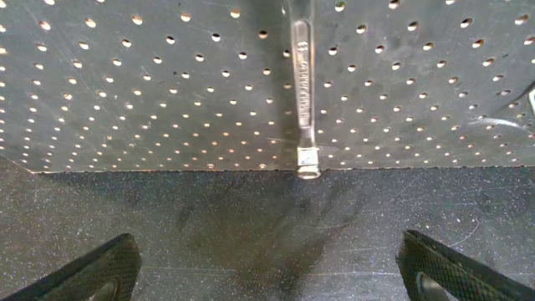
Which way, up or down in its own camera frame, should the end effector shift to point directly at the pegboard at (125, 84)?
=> Up.
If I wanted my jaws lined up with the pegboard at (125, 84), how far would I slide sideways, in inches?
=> 3.9 inches to the left.
